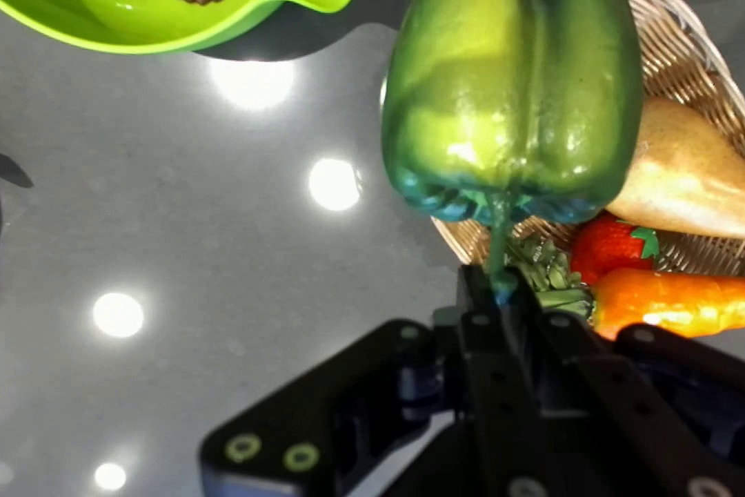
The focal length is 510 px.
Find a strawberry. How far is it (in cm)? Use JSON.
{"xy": [605, 249], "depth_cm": 28.5}
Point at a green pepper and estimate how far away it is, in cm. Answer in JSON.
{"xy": [512, 103], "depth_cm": 13.5}
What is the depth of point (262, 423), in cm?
8.9
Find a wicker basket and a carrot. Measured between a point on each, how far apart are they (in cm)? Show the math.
Wicker basket: pixel (678, 47), depth ~ 25.3 cm
Carrot: pixel (712, 299), depth ~ 25.1 cm
Difference across the image ~ 12.7 cm
Depth difference = 25.3 - 25.1 = 0.2 cm
Straight-line distance = sqrt(difference across the image**2 + depth difference**2) = sqrt(12.7**2 + 0.2**2) = 12.7 cm
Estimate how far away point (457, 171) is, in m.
0.14
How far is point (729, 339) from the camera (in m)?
0.36
